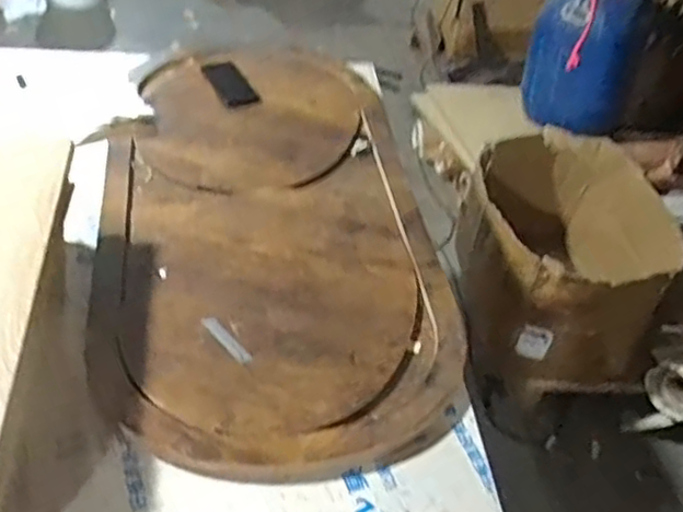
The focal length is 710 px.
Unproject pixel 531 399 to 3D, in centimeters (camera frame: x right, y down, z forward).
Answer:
(56.7, 43.0, 212.5)

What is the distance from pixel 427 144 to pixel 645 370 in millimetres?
1161

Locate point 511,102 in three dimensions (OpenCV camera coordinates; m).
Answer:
(0.658, -0.595, 2.751)

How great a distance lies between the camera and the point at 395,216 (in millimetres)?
1274

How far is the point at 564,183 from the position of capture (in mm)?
2153

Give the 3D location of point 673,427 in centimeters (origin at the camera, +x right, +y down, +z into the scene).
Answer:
(96.0, 49.5, 205.5)

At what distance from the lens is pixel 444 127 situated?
8.069 feet

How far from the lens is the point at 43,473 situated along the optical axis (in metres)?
0.894

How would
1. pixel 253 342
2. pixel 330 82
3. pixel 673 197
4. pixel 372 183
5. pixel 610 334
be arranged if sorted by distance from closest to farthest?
pixel 253 342, pixel 372 183, pixel 330 82, pixel 610 334, pixel 673 197

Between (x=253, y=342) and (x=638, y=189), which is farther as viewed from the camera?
(x=638, y=189)

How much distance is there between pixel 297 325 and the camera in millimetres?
1056

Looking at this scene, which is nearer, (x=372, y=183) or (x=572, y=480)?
(x=372, y=183)

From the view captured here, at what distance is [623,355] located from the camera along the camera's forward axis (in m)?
1.886

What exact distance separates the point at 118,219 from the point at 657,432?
1.659m

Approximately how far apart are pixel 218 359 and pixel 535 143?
59.60 inches

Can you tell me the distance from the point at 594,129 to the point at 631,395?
898 millimetres

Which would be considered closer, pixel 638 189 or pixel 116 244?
pixel 116 244

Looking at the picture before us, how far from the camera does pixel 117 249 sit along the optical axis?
1.166 m

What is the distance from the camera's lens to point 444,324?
109.3cm

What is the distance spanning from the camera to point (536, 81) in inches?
97.36

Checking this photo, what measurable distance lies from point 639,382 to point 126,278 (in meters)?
1.490

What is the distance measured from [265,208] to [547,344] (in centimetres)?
98.1

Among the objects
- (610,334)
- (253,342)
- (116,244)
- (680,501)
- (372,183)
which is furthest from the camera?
(680,501)
